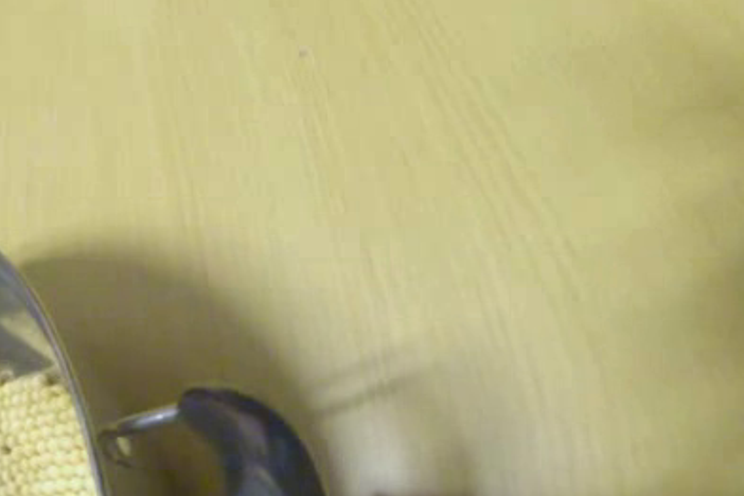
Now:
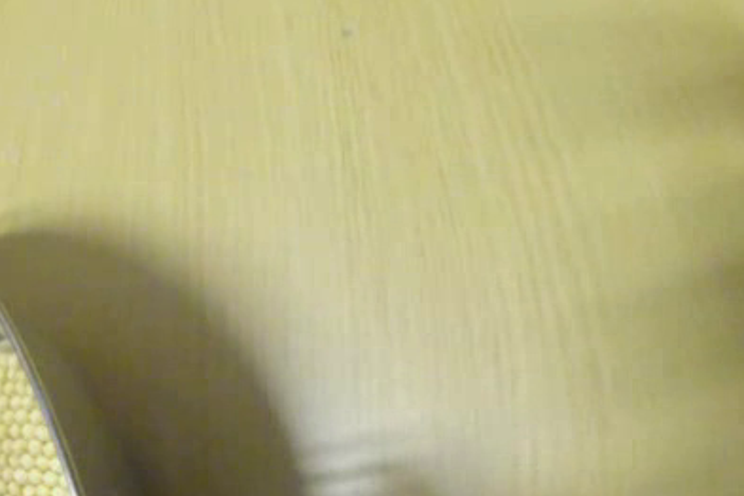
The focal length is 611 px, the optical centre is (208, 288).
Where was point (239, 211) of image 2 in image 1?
[234, 225]
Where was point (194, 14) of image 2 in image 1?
[166, 62]
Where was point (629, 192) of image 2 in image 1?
[579, 149]
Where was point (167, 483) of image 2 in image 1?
[207, 482]
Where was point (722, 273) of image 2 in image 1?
[681, 203]
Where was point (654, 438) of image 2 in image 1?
[654, 361]
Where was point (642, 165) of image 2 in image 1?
[586, 124]
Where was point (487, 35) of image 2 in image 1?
[427, 38]
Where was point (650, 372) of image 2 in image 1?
[634, 301]
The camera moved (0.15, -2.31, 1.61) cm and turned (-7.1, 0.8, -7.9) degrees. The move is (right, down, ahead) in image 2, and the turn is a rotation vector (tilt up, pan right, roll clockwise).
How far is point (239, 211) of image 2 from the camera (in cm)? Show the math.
Same point in image 1: (234, 225)
Lens distortion: too large to triangulate
Depth by eye ≈ 20.6 cm
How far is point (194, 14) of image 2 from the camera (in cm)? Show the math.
Same point in image 1: (166, 62)
Lens distortion: too large to triangulate
Depth by eye ≈ 24.4 cm
